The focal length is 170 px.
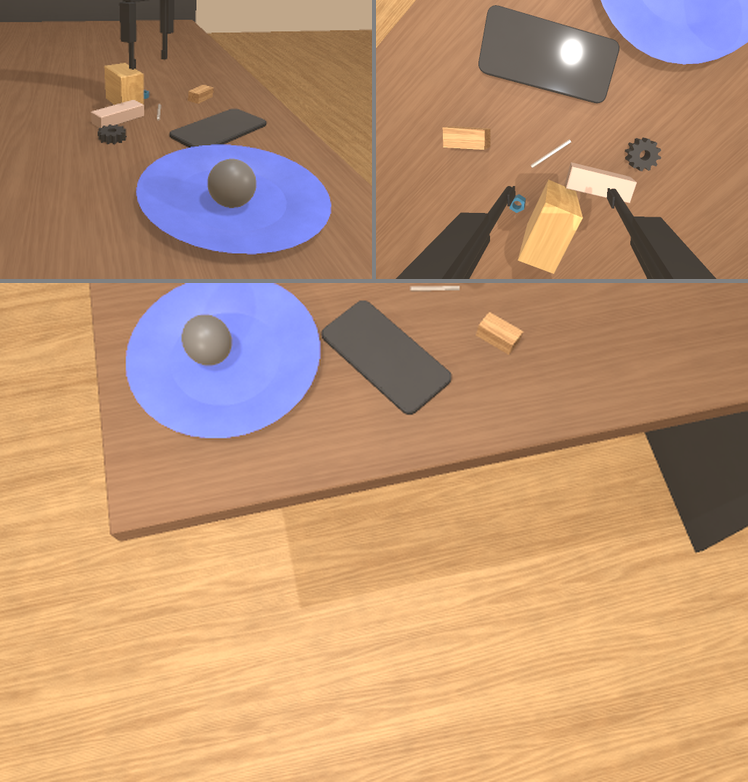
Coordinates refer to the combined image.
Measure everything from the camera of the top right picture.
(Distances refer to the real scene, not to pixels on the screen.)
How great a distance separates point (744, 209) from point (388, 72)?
51.5cm

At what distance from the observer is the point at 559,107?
0.726ft

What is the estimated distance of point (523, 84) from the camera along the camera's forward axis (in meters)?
0.216

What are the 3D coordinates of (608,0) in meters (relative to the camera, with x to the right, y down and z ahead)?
(0.053, -0.156, 0.192)

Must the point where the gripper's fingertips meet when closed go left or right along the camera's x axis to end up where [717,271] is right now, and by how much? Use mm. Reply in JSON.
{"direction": "right", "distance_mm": 242}

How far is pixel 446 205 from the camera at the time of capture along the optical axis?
0.235 m

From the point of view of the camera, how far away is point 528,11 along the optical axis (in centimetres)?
20.4

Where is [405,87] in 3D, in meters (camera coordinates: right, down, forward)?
(-0.193, -0.064, 0.211)

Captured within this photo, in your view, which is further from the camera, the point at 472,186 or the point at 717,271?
the point at 717,271

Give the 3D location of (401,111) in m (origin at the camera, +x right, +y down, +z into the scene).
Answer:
(-0.202, -0.035, 0.215)

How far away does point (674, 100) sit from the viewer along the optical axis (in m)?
0.225

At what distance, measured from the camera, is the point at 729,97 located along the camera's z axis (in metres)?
0.227

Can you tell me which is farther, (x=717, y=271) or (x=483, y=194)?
(x=717, y=271)

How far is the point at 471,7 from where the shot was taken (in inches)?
7.91

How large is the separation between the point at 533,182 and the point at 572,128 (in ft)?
0.294

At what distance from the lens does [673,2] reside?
0.669 feet

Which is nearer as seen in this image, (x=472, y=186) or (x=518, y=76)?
(x=518, y=76)

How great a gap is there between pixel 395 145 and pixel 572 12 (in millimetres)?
279

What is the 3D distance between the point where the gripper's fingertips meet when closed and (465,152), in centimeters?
15.4

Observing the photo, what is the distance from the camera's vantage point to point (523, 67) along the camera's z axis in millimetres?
205

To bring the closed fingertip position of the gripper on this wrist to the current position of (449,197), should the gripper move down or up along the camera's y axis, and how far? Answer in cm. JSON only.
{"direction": "down", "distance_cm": 3.5}

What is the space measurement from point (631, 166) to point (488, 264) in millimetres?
251

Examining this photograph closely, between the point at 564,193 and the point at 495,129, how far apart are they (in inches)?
4.75

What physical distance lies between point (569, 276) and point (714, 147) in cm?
28.1

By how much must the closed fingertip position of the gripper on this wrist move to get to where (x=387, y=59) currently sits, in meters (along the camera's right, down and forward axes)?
(-0.209, -0.140, 0.063)
